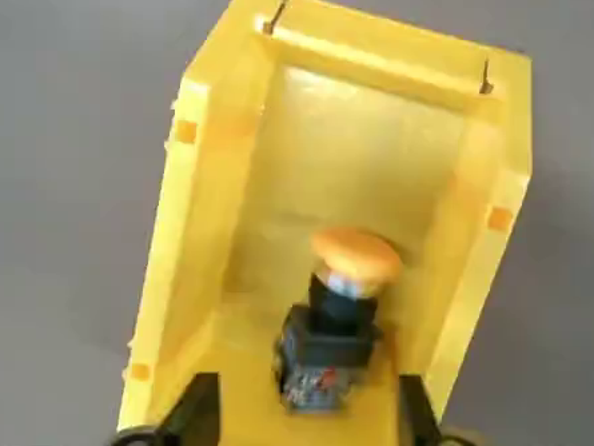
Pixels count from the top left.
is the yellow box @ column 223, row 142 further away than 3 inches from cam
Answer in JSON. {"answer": true}
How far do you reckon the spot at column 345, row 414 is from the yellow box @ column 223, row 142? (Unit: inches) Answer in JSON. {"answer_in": 5.2}
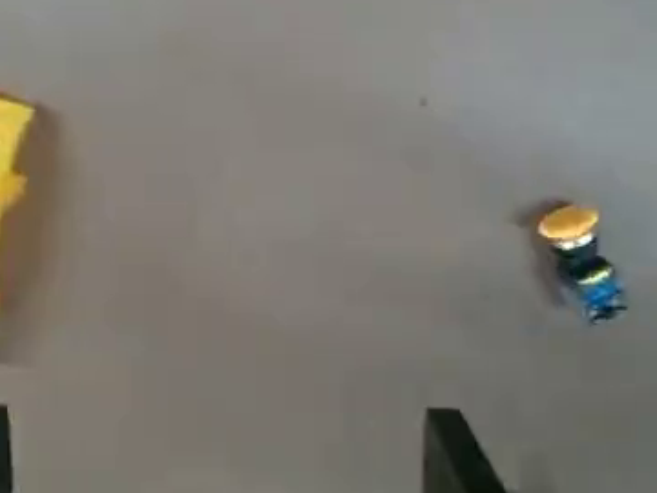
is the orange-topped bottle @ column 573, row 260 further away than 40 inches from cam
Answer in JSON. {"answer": false}
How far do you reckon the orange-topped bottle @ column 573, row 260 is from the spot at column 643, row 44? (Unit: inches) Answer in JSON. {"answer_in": 6.0}
